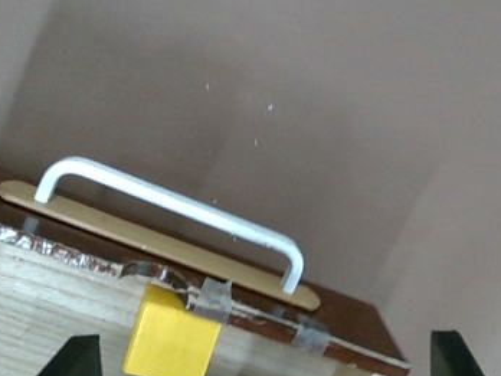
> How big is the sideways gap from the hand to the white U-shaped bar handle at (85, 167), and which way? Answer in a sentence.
Measured left/right from the fingertips, the white U-shaped bar handle at (85, 167) sits 113 mm left.
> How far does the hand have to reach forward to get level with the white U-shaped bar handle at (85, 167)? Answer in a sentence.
Depth-wise, along the approach, the white U-shaped bar handle at (85, 167) lies in front of the fingers by 160 mm.
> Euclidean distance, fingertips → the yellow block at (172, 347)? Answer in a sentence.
The yellow block at (172, 347) is located 190 mm from the end effector's fingertips.
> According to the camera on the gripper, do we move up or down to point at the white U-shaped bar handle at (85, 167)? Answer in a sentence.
To face the white U-shaped bar handle at (85, 167) head-on, the arm should shift in its camera frame up.
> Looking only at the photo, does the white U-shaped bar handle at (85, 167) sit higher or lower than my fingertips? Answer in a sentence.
The white U-shaped bar handle at (85, 167) is higher in the photo.
